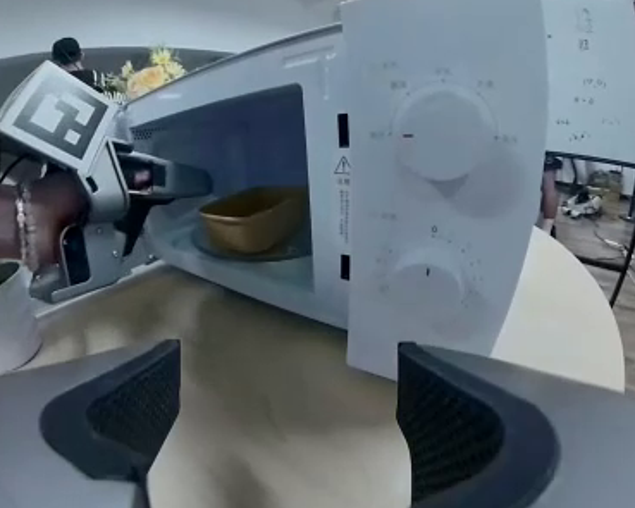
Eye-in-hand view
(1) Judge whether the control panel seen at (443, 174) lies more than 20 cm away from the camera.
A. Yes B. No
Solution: B
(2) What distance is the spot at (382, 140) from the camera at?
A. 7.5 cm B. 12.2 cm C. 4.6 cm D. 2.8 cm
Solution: B
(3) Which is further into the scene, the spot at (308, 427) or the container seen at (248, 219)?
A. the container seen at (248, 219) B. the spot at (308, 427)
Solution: A
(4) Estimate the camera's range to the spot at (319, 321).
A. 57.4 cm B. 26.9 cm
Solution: B
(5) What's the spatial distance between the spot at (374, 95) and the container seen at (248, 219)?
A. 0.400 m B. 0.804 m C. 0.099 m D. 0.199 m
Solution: D
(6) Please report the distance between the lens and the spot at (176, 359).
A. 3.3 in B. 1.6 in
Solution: A
